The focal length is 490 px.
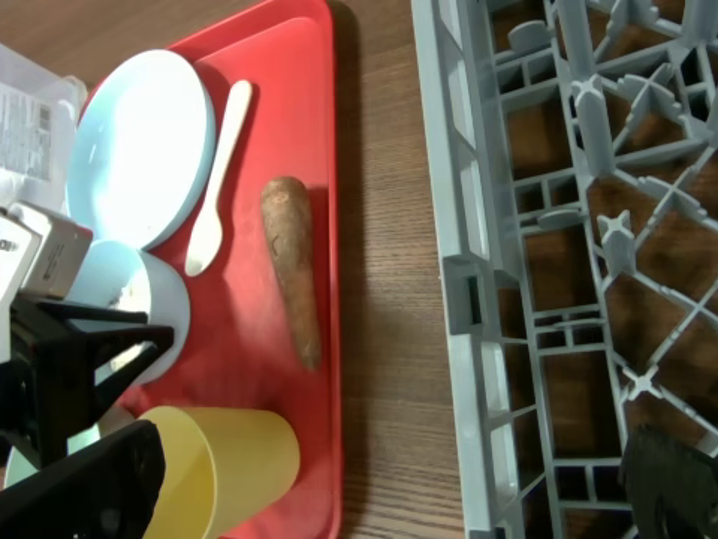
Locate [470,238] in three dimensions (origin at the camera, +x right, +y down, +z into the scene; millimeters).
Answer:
(47, -13, 200)

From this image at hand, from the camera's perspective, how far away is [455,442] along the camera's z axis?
0.877ft

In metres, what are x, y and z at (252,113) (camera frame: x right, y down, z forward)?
(-0.084, -0.123, 0.389)

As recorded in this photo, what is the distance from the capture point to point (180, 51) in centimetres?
43.0

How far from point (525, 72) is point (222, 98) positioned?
25.3 cm

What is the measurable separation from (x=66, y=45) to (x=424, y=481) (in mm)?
596

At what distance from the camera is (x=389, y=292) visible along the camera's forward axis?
30.3 cm

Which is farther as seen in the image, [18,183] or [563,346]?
[18,183]

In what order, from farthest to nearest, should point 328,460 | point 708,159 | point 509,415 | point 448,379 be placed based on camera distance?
1. point 328,460
2. point 448,379
3. point 708,159
4. point 509,415

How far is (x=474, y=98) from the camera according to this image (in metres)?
0.23

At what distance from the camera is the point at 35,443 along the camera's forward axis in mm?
264

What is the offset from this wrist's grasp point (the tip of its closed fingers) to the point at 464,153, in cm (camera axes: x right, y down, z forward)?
(4.0, -8.5, 11.4)

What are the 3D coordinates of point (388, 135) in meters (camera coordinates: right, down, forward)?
(0.020, -0.089, 0.322)

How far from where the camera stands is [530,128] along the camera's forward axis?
0.27 meters

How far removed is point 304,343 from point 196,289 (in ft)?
0.41

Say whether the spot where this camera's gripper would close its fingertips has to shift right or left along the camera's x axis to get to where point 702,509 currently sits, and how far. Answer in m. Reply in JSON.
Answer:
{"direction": "right", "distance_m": 0.045}

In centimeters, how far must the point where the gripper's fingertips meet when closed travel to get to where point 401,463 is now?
20.4

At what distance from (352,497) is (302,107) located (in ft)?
0.89

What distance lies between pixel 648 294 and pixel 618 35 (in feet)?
0.44

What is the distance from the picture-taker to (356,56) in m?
0.35

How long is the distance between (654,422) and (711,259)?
8.2cm

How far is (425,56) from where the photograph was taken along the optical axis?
200 mm

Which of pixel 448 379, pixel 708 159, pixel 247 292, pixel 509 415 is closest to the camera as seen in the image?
pixel 509 415

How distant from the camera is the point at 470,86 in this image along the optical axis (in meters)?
0.23

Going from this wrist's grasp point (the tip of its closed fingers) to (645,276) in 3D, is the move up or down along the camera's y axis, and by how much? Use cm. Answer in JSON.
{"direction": "up", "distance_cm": 3.1}

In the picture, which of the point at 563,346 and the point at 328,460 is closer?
the point at 563,346
